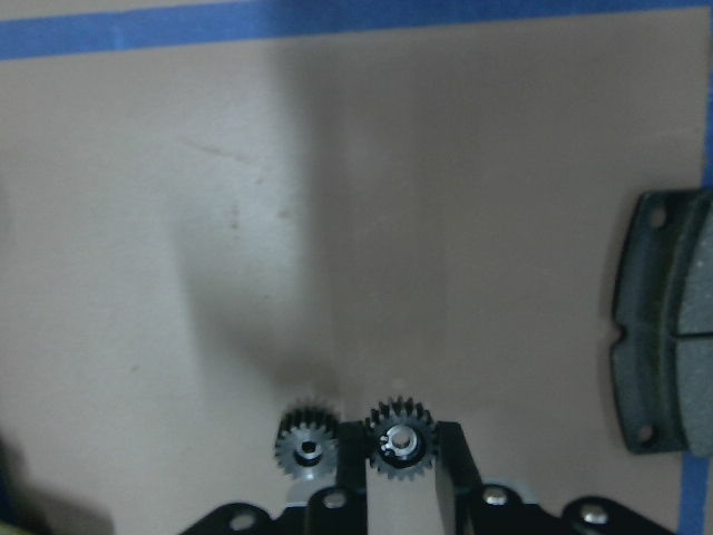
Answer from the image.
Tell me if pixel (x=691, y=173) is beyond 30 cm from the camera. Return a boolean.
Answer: false
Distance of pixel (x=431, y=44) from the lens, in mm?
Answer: I'd say 144 mm.
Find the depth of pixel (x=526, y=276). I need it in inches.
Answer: About 6 in from the camera.
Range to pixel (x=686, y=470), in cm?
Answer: 18 cm.
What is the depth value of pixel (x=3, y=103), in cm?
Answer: It's roughly 14 cm from the lens.
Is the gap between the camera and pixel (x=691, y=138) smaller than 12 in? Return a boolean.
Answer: true
